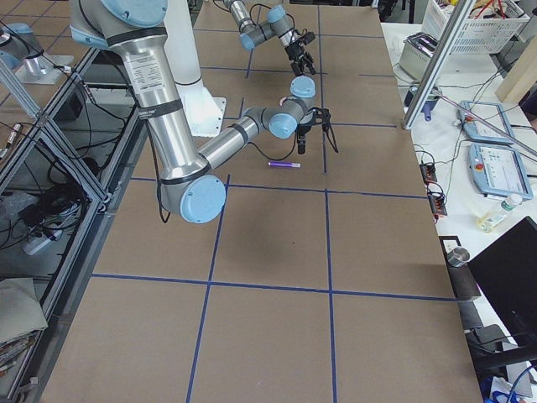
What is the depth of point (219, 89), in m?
1.618
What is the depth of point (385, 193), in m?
1.230
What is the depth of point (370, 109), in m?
1.521
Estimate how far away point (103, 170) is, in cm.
221.7
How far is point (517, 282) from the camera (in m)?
0.822
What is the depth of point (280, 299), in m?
0.995
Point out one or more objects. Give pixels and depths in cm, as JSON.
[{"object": "purple highlighter pen", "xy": [290, 164], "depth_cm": 131.1}, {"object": "aluminium frame post", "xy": [439, 67], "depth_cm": 117.0}, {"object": "black monitor", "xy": [506, 271], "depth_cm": 85.6}, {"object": "small clear bottle", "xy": [488, 220], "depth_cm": 120.8}, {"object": "white power strip", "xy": [39, 243], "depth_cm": 188.0}, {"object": "orange terminal block strip", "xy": [436, 201], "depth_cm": 129.3}]
